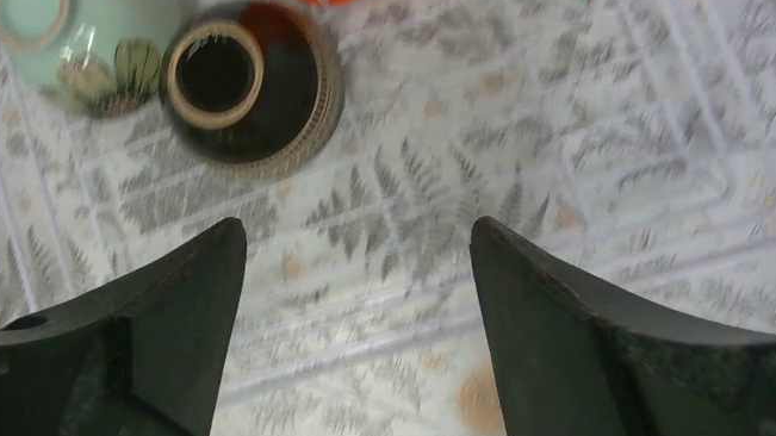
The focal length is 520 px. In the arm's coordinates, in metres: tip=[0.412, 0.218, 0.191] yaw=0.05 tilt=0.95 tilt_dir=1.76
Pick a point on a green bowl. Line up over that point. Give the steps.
Green bowl: pixel (82, 22)
Spot straight below the gripper: (415, 208)
Offset right in the image ≈ -0.177 m
Offset up in the image ≈ 0.107 m
Image right, in the arm's axes = (cos(yaw), sin(yaw)) = (cos(0.05), sin(0.05)) = (0.999, 0.050)
Image up, in the arm's axes = (-sin(yaw), cos(yaw)) = (-0.050, 0.999)
Move = offset right × image right + offset up × image up = -0.177 × (0.999, 0.050) + 0.107 × (-0.050, 0.999) = (-0.182, 0.098) m
Goal = tip + move = (0.412, 0.218) + (-0.182, 0.098) = (0.230, 0.316) m
Length of the move = √((-0.182)² + 0.098²) = 0.207 m
Lined up before the move (within 0.02 m)? 0.207 ≥ 0.02, so no
